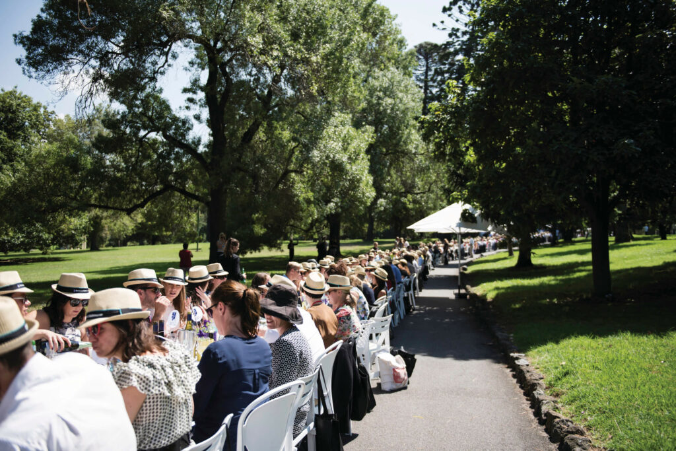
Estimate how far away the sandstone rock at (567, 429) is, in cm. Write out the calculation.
Edges: (550, 439), (582, 430)
Actual span ≈ 33.9 cm
Apparent span = √((582 - 550)² + (439 - 430)²) = 33 px
Focal length ≈ 510 px
Depth = focal length · actual span / apparent span = 510 · 33.9 / 33 = 523.9 cm
